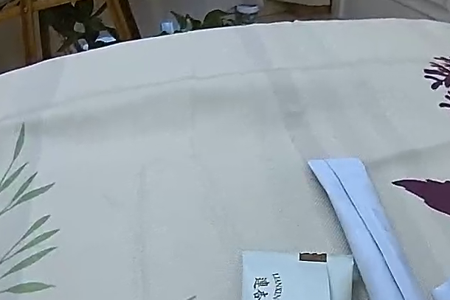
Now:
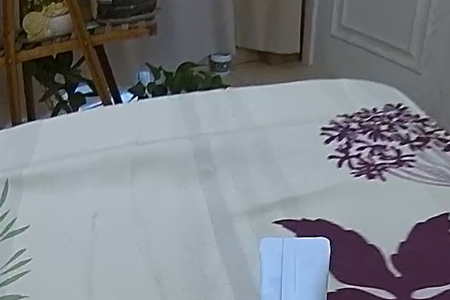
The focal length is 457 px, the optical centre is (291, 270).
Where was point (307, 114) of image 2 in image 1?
[399, 54]
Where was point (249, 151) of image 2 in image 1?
[342, 92]
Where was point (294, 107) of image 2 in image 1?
[383, 45]
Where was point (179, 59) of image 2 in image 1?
[208, 6]
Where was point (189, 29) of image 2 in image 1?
out of view
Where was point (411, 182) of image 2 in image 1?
out of view
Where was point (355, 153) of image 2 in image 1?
out of view
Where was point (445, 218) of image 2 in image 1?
out of view
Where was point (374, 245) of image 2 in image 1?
out of view
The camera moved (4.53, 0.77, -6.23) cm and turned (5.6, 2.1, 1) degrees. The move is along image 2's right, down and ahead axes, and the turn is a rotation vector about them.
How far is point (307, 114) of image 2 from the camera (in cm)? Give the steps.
Same point in image 1: (399, 54)
Lens distortion: too large to triangulate
Estimated depth ~ 34.1 cm
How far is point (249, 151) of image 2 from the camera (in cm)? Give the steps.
Same point in image 1: (342, 92)
Lens distortion: too large to triangulate
Estimated depth ~ 30.0 cm
